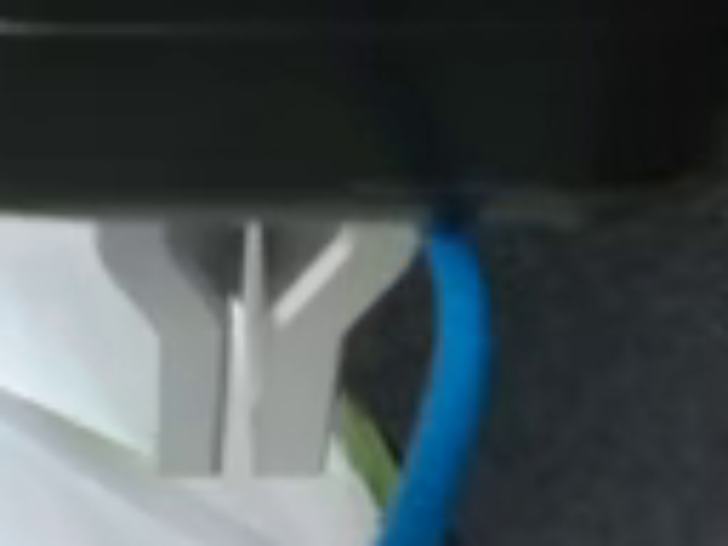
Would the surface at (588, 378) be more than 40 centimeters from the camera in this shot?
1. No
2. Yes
2
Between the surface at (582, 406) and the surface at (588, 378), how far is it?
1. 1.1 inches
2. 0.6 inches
2
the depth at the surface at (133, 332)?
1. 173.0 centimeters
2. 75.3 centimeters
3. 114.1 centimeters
2
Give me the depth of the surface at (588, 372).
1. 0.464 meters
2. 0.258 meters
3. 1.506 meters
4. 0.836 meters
4
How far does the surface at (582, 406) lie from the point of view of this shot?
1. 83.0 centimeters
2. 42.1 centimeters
1
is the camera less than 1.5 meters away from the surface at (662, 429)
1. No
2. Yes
2
